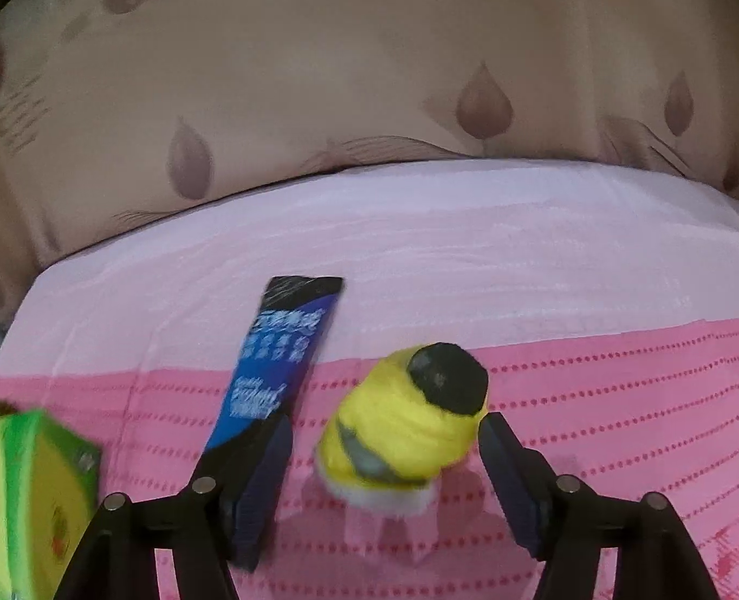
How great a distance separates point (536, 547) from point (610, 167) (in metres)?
0.398

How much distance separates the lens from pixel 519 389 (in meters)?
0.177

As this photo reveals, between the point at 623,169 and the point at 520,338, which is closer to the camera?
the point at 520,338

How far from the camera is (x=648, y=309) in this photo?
0.199 metres

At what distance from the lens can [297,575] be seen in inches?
4.66

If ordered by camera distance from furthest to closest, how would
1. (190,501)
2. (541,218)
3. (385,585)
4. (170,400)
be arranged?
(541,218)
(170,400)
(385,585)
(190,501)

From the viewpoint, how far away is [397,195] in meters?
0.305

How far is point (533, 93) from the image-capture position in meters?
0.245

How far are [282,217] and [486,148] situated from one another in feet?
0.701

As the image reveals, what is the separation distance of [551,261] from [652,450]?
165 mm

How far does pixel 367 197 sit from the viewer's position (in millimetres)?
310

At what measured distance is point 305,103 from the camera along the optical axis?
0.884 ft

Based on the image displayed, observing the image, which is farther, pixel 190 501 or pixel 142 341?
pixel 142 341

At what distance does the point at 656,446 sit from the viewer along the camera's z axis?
0.436 ft

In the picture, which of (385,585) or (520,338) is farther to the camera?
(520,338)

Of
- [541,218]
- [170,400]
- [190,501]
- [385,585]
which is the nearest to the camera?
[190,501]

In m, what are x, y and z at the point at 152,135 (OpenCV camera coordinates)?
(-0.241, -0.188, 0.281)

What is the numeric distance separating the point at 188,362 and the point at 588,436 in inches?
10.42

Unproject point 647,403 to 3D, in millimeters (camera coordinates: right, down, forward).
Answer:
(180, 62, 153)

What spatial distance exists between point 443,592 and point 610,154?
1.355 feet

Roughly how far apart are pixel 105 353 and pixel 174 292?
9.0cm

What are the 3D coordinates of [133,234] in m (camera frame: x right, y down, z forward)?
(-0.316, -0.095, 0.362)

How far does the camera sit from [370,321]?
0.732 ft
